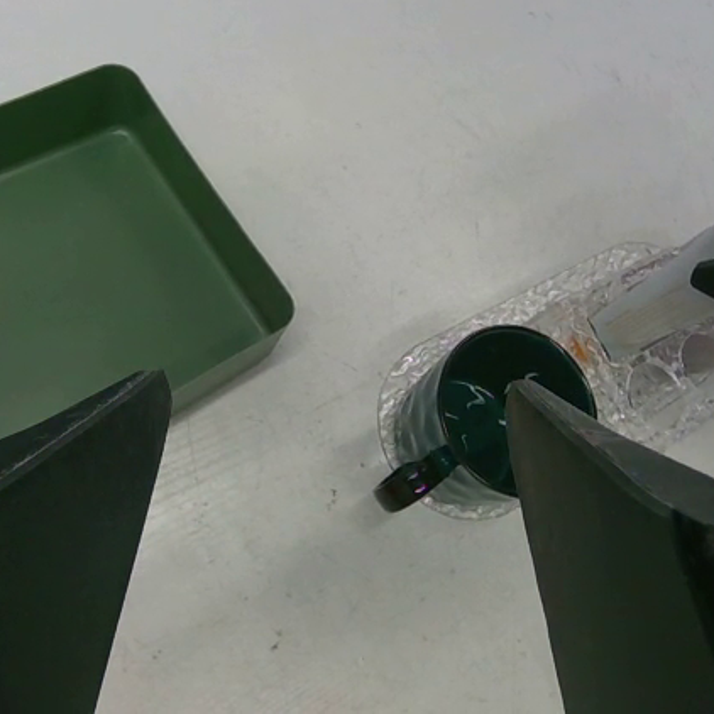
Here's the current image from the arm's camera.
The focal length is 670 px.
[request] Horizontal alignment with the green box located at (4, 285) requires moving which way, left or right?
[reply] left
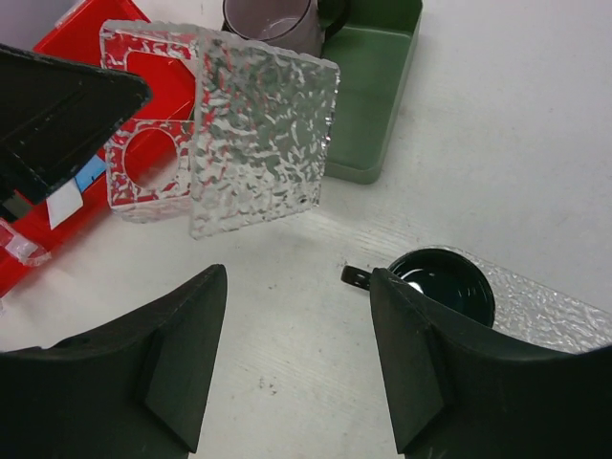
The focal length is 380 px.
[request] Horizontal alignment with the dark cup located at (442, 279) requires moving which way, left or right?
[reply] right
